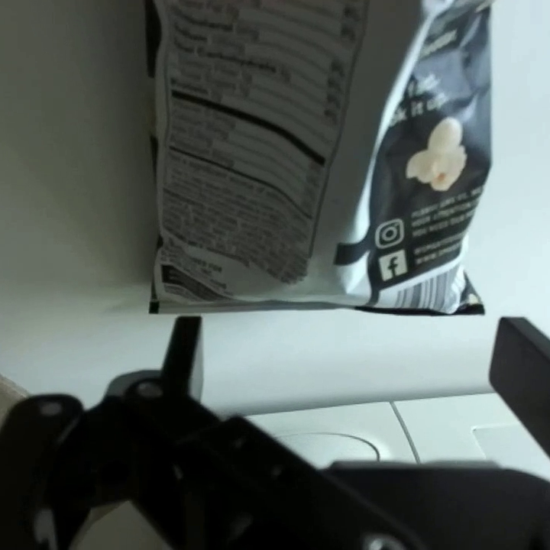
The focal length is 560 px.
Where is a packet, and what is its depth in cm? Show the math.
Location: (252, 153)
Edge pixels: (155, 155), (491, 157)
Apparent span = sqrt((491 - 155)^2 + (157 - 155)^2) = 336 px
True span: about 9.6 cm
Distance = focal length * true span / apparent span = 560 * 9.6 / 336 = 16.0 cm
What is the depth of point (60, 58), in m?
0.167
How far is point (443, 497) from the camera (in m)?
0.088
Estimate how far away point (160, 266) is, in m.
0.199
